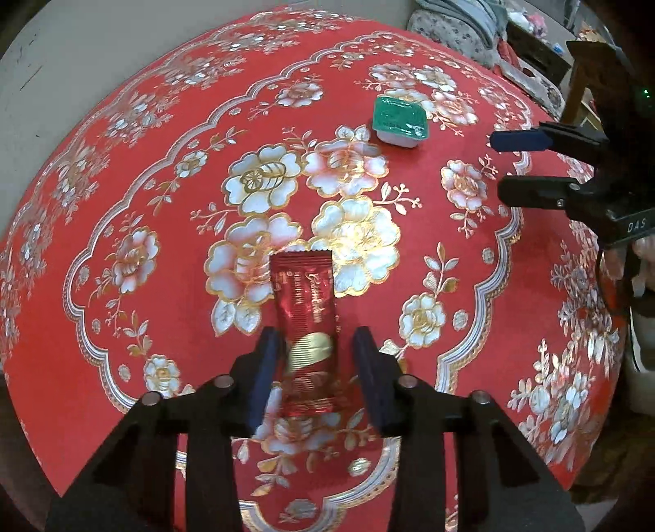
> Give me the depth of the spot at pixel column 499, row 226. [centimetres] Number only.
15.0
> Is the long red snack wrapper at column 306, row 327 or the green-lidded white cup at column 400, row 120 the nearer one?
long red snack wrapper
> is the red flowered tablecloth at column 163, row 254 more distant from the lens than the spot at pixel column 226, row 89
No
